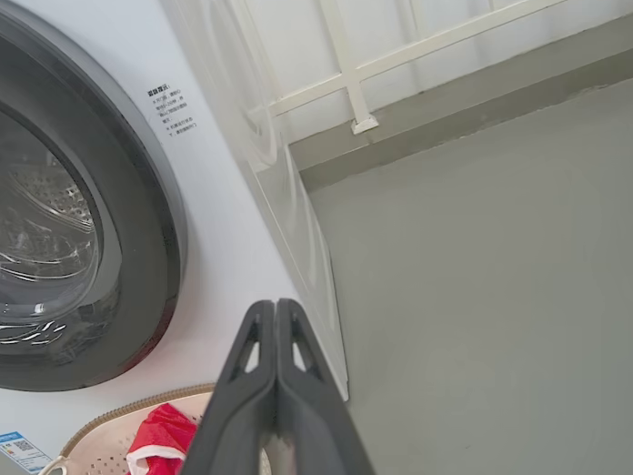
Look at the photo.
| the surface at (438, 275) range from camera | 84.2cm |
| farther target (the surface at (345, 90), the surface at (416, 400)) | The surface at (345, 90) |
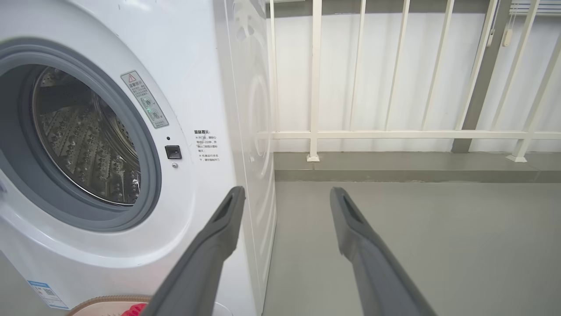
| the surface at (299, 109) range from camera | 120.1cm |
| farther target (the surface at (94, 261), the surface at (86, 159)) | The surface at (86, 159) |
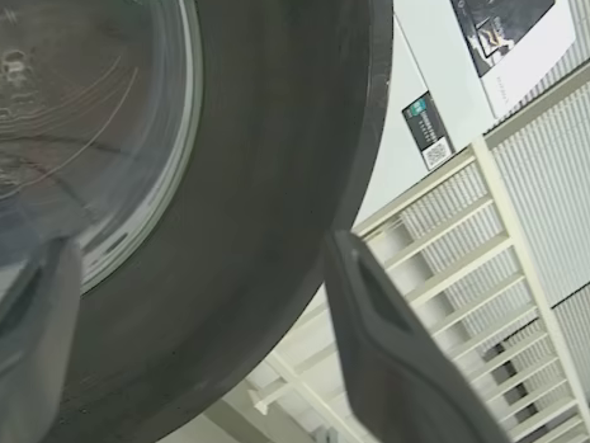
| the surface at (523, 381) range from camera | 234.7cm |
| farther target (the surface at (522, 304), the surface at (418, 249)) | The surface at (522, 304) |
